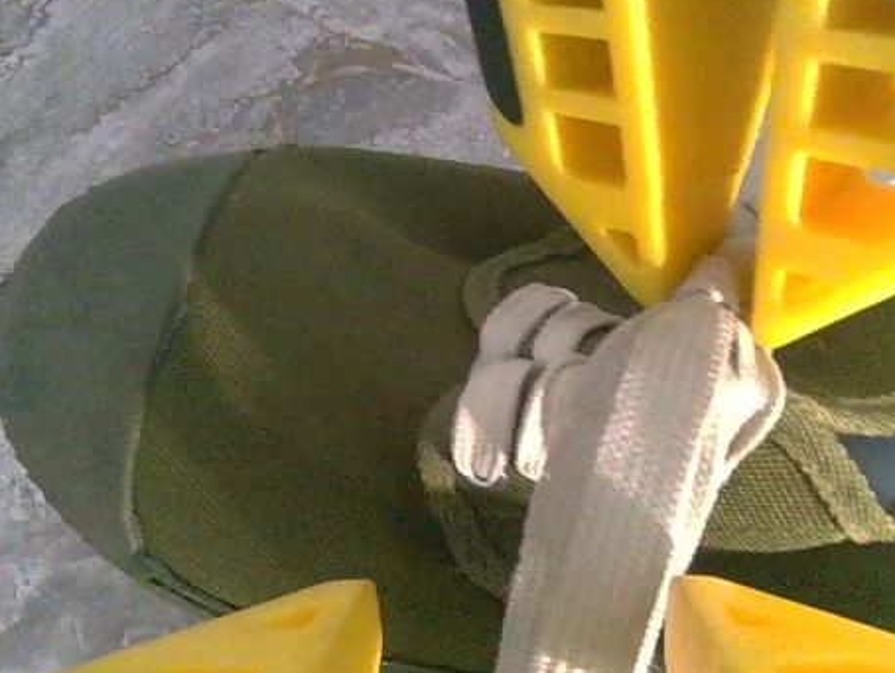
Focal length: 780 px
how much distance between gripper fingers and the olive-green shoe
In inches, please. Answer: 3.0 inches.
